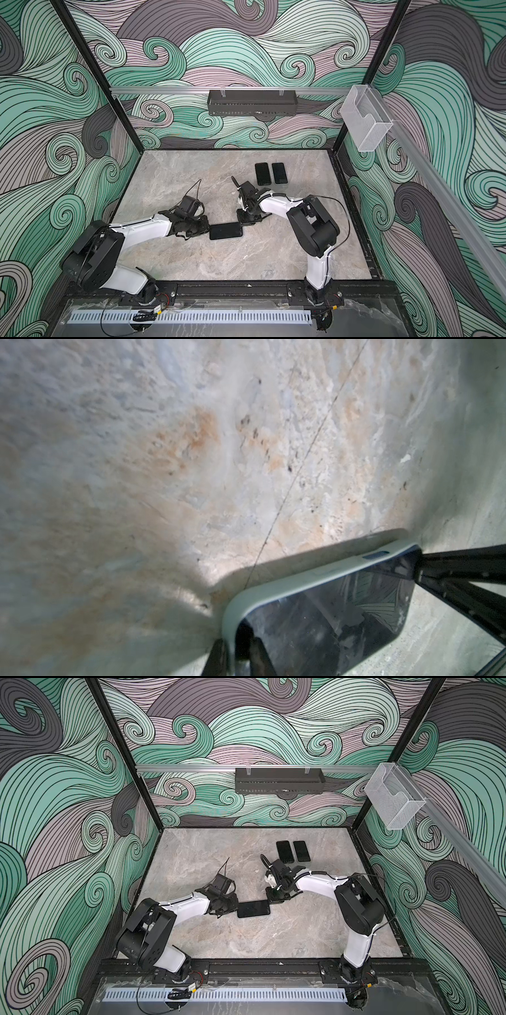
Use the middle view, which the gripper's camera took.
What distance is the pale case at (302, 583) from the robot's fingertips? Approx. 4 centimeters.
